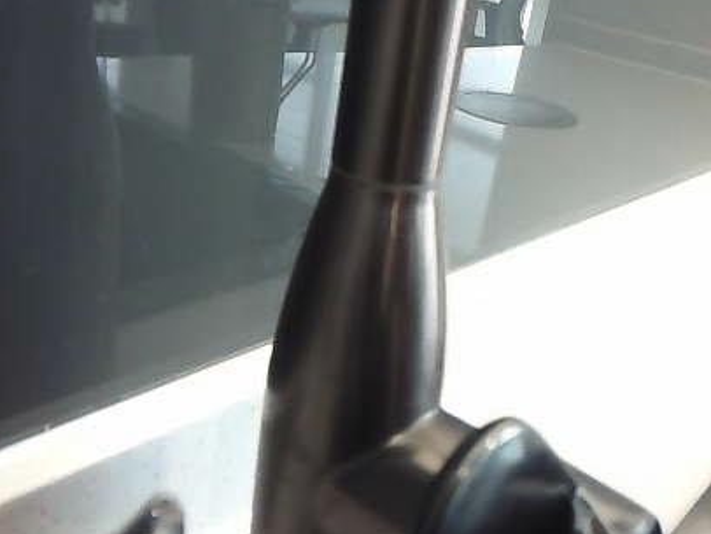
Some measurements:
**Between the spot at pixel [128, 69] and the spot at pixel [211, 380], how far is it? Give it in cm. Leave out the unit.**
9.6

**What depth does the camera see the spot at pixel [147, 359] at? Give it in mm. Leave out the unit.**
239

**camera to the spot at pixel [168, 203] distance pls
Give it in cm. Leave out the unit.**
22.4

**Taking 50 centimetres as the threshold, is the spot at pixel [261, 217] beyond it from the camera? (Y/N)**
N

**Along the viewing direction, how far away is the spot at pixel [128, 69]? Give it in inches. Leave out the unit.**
7.8

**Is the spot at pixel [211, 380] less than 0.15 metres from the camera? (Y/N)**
N

